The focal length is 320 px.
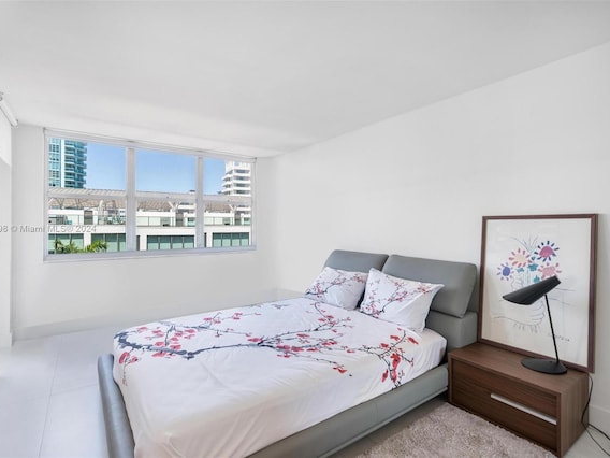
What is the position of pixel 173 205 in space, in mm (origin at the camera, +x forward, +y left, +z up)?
(4717, 1943, 340)

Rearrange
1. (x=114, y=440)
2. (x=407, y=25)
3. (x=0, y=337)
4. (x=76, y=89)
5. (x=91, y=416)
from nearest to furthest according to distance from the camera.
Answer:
(x=114, y=440), (x=407, y=25), (x=91, y=416), (x=76, y=89), (x=0, y=337)

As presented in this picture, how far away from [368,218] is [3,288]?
160 inches

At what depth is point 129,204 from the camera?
170 inches

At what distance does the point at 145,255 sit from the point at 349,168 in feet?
9.82

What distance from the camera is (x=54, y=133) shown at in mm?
3805

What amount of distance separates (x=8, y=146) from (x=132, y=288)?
6.79 ft

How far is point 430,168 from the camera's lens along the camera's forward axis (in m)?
3.16

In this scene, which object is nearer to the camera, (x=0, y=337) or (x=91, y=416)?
(x=91, y=416)

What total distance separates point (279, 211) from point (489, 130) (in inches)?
129

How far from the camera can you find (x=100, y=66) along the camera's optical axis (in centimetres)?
231

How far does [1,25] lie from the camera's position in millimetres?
1863

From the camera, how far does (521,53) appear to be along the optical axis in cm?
221

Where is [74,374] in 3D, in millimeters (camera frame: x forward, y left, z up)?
(2808, 2030, -1281)

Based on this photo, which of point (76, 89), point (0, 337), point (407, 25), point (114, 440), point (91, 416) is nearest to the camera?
point (114, 440)

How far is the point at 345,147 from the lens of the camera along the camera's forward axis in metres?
4.08

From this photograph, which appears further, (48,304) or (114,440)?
(48,304)

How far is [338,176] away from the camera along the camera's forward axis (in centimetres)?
419

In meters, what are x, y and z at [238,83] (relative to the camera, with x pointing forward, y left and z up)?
(2.61, 0.54, 1.18)

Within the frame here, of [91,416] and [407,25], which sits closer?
[407,25]

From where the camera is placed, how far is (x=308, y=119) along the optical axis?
3.53 meters

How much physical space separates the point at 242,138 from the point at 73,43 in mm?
2284

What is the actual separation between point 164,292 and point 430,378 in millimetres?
3626
